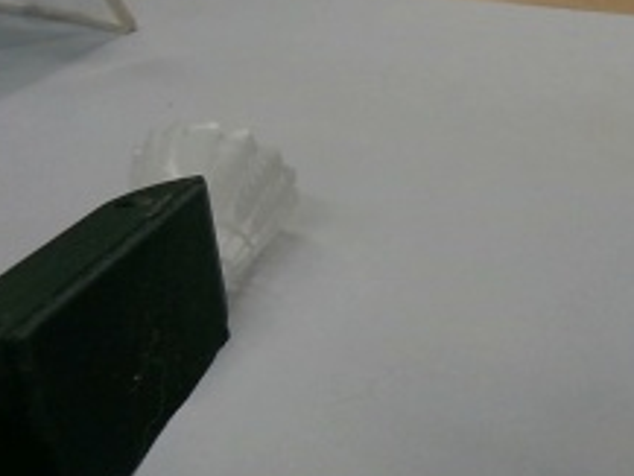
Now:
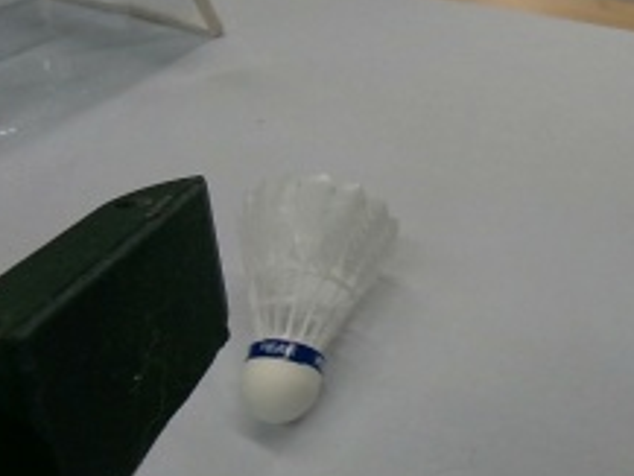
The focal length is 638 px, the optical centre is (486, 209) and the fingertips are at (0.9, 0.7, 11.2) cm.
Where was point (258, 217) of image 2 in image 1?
[145, 168]
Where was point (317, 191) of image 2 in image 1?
[204, 137]
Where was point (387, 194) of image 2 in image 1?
[283, 146]
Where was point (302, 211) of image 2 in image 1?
[188, 157]
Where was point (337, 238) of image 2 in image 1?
[227, 183]
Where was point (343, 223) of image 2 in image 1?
[233, 168]
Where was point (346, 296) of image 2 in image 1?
[241, 244]
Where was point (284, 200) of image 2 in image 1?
[171, 149]
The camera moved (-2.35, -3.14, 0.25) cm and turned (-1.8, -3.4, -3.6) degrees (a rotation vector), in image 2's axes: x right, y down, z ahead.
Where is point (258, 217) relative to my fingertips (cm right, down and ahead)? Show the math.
Same point in image 1: (145, 168)
Lens distortion: small
With the camera's turn undone = (145, 168) rotated by (1.8, 3.4, 3.6) degrees = (195, 130)
Disparity in y = 130 - 217 = -87 px
Pixels from centre = 130 - 209 = -79 px
Depth = (focal length * move down - pixels from centre * move ahead) / disparity = (638 * (-3.14) - (-79) * 0.25) / (-87) = (-2003.32 - (-19.75)) / (-87) = -1983.57 / (-87) = 22.8 cm
Right of the camera = (x - centre x) * depth / focal length = (258 - 486) * 22.8 / 638 = -8.1 cm
Down from the camera = (y - centre y) * depth / focal length = (217 - 209) * 22.8 / 638 = 0.3 cm
From the fingertips = (right, down, depth) - fingertips = (-8.1, 0.3, 22.8) - (0.9, 0.7, 11.2) = (-9.0, -0.4, 11.6) cm
Between the fingers? no
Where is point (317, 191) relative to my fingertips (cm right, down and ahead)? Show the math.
Same point in image 1: (204, 137)
Lens distortion: small
With the camera's turn undone = (204, 137) rotated by (1.8, 3.4, 3.6) degrees = (253, 102)
Disparity in y = 102 - 191 = -89 px
Pixels from centre = 102 - 209 = -107 px
Depth = (focal length * move down - pixels from centre * move ahead) / disparity = (638 * (-3.14) - (-107) * 0.25) / (-89) = (-2003.32 - (-26.75)) / (-89) = -1976.57 / (-89) = 22.2 cm
Right of the camera = (x - centre x) * depth / focal length = (317 - 486) * 22.2 / 638 = -5.9 cm
Down from the camera = (y - centre y) * depth / focal length = (191 - 209) * 22.2 / 638 = -0.6 cm
From the fingertips = (right, down, depth) - fingertips = (-5.9, -0.6, 22.2) - (0.9, 0.7, 11.2) = (-6.8, -1.3, 11.0) cm
Between the fingers? no
